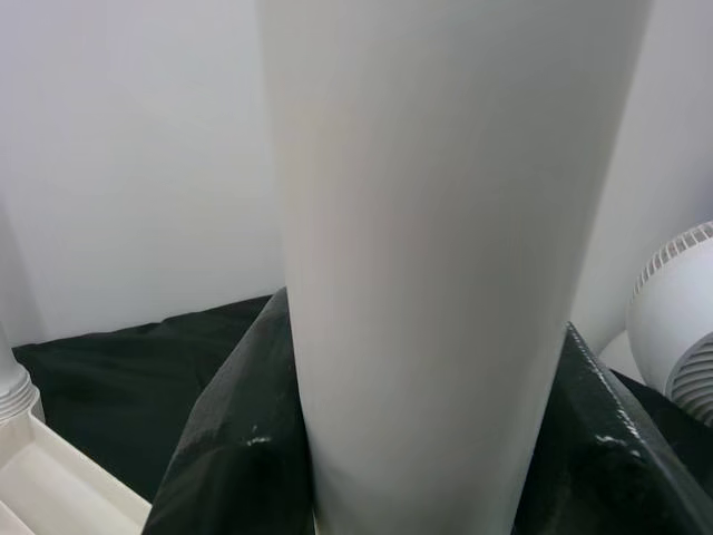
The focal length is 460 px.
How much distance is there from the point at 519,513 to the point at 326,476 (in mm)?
28

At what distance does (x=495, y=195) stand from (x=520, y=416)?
0.090 feet

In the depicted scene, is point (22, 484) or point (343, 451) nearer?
point (343, 451)

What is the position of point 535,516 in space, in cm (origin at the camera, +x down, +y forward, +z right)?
(3.3, 6.1, 2.3)

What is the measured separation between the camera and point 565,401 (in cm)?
5.9

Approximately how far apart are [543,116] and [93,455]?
0.447m

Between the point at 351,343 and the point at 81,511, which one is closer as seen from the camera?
the point at 351,343

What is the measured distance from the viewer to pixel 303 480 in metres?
0.060

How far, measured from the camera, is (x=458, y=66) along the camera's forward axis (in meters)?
0.046

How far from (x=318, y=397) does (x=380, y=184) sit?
0.092 ft

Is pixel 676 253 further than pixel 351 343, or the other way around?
pixel 676 253

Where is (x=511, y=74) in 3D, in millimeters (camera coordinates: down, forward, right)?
(-19, 46, 15)

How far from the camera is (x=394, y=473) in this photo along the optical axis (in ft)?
0.186

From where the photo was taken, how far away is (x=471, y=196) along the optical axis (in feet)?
0.169

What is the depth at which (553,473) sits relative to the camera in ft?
0.190

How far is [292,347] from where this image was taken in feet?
0.219

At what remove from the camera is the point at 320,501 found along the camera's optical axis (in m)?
0.064
